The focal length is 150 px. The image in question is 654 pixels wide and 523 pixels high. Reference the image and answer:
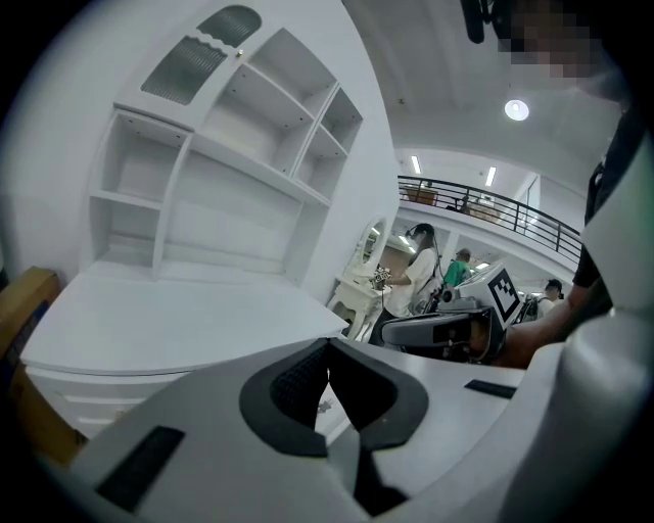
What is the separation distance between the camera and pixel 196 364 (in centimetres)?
22.3

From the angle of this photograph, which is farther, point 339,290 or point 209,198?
point 339,290

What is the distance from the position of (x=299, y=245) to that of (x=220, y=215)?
471 mm

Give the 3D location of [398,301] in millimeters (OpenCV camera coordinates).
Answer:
(615, 338, 1226)

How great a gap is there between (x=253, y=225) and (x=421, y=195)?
176.59 inches

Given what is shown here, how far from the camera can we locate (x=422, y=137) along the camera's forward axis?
10.938 ft

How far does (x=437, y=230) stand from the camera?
3.301 metres

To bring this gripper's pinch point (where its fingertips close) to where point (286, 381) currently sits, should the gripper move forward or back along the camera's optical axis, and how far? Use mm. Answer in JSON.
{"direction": "back", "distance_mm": 51}

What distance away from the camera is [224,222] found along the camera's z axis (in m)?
0.675

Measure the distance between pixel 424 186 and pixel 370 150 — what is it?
362.5cm

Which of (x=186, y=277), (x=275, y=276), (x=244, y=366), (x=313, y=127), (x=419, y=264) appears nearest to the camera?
(x=244, y=366)

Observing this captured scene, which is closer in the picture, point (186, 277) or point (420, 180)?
point (186, 277)

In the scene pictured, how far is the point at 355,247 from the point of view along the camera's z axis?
164.5cm

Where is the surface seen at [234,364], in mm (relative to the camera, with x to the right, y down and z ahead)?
(-45, 51, 62)

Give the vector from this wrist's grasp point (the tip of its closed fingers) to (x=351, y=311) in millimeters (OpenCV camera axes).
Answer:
(256, 458, 1455)

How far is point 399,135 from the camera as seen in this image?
371.2 centimetres

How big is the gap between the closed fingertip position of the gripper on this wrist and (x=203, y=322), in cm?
42.4

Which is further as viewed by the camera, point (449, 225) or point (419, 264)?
point (449, 225)

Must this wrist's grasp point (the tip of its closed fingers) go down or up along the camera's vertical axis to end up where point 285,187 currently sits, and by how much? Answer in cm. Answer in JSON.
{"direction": "up", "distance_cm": 43.0}

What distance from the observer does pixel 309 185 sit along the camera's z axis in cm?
92.4

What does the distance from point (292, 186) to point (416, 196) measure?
430.4cm

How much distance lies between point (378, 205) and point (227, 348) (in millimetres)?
1849

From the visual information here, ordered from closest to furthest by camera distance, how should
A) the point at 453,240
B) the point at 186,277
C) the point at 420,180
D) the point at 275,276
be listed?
the point at 186,277 → the point at 275,276 → the point at 453,240 → the point at 420,180

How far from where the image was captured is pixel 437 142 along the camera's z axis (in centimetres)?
314.2

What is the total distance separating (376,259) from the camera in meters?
2.167

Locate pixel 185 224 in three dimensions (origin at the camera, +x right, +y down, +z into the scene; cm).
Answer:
(-63.2, -17.2, 54.5)

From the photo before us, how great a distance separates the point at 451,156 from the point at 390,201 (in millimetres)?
4206
